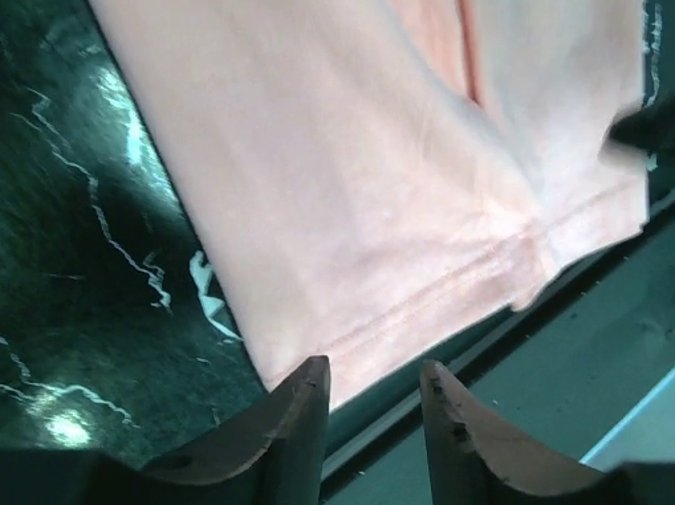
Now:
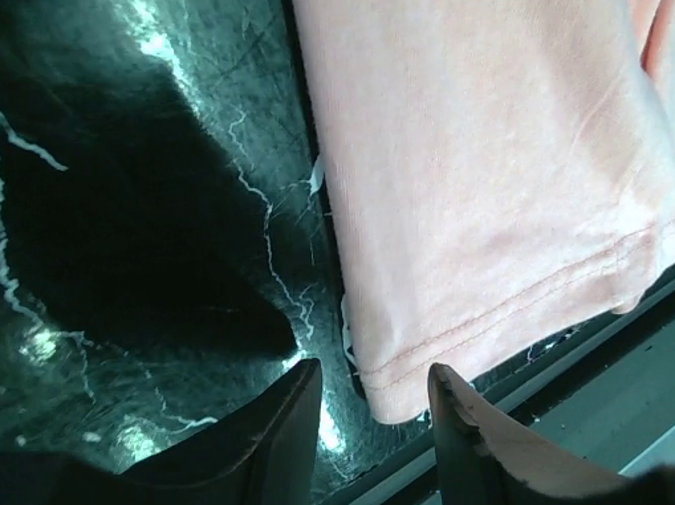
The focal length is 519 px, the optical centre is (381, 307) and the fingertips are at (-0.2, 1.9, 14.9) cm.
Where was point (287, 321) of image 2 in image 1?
[138, 288]
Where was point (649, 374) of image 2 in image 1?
[585, 347]
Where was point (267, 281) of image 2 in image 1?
[105, 249]
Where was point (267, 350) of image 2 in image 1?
[123, 317]
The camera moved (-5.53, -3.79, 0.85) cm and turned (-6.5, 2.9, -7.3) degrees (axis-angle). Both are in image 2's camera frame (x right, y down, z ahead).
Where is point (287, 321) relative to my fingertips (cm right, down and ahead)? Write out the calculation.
In image 1: (138, 288)
Lens distortion: small
With the camera's turn undone = (138, 288) rotated by (6.5, -2.9, 7.3) degrees = (110, 194)
Shift in x = 110 - 287 = -177 px
Pixels from centre = 110 - 381 = -271 px
Depth = (focal length * move right - pixels from centre * move ahead) / shift = (519 * (-5.53) - (-271) * 0.85) / (-177) = (-2870.07 - (-230.35)) / (-177) = -2639.72 / (-177) = 14.9 cm
Right of the camera = (x - centre x) * depth / focal length = (287 - 381) * 14.9 / 519 = -2.7 cm
Down from the camera = (y - centre y) * depth / focal length = (321 - 307) * 14.9 / 519 = 0.4 cm
From the fingertips = (right, down, depth) - fingertips = (-2.7, 0.4, 14.9) - (-0.2, 1.9, 14.9) = (-2.5, -1.5, 0.0) cm
Would the fingertips close on that exact spot? maybe
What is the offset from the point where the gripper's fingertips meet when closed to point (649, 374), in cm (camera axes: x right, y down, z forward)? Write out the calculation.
In image 1: (585, 347)
Lens distortion: small
With the camera's turn undone = (585, 347) rotated by (6.5, -2.9, 7.3) degrees = (552, 311)
Shift in x = 552 - 649 = -97 px
Pixels from centre = 552 - 381 = 171 px
Depth = (focal length * move right - pixels from centre * move ahead) / shift = (519 * (-5.53) - 171 * 0.85) / (-97) = (-2870.07 - 145.35) / (-97) = -3015.42 / (-97) = 31.1 cm
Right of the camera: about 16.2 cm
Down from the camera: about 4.1 cm
From the fingertips = (right, down, depth) - fingertips = (16.2, 4.1, 31.1) - (-0.2, 1.9, 14.9) = (16.4, 2.2, 16.2) cm
Would the fingertips close on that exact spot? no
